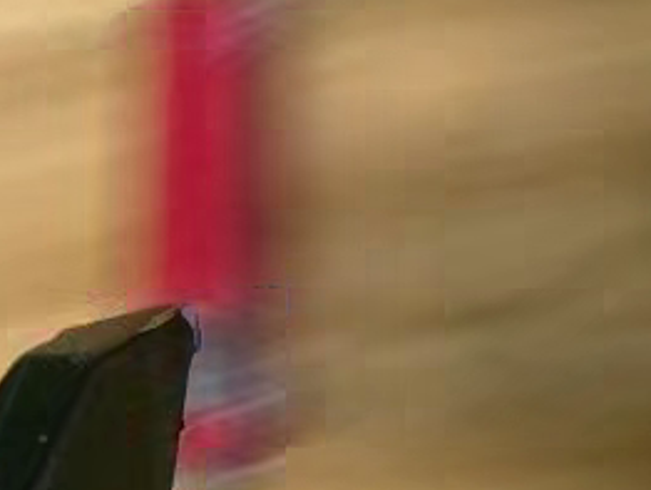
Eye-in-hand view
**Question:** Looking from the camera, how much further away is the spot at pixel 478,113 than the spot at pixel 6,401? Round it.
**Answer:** 11cm

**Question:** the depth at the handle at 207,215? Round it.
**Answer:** 18cm

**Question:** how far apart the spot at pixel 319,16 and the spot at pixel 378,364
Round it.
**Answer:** 7cm

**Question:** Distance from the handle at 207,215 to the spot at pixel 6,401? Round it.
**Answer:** 11cm

